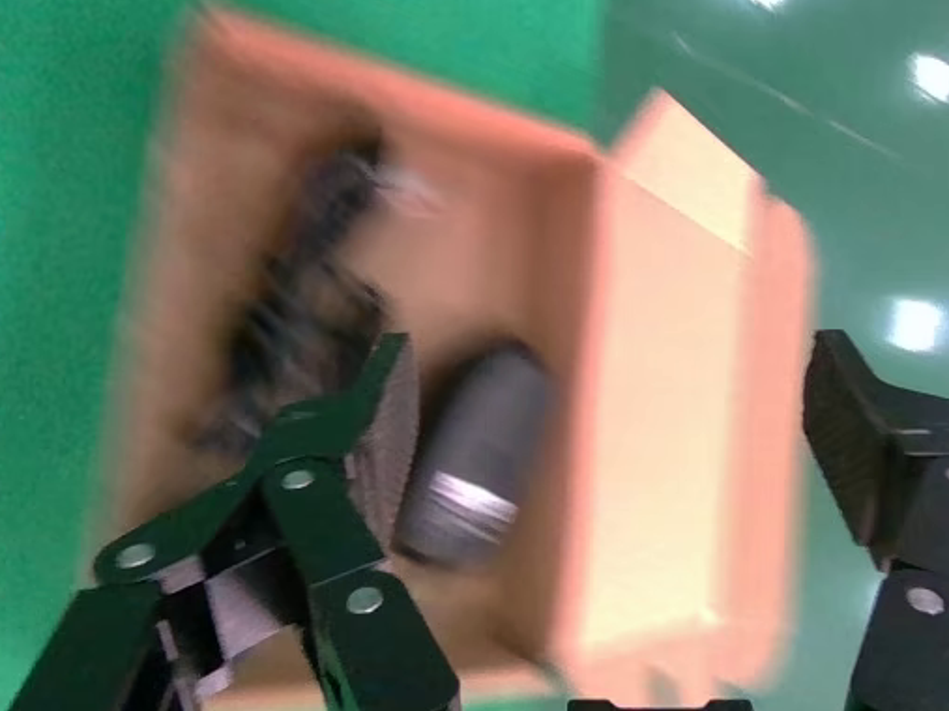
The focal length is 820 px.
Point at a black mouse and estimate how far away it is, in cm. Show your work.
Location: (446, 526)
Edges: (442, 564), (516, 342)
Size in pixels = sqrt((516 - 442)^2 + (564 - 342)^2) = 234 px
Real size: about 10.0 cm
Distance = focal length * real size / size in pixels = 820 * 10.0 / 234 = 35.0 cm
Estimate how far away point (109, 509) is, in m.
0.274
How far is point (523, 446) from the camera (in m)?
0.354
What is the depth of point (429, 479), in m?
0.328
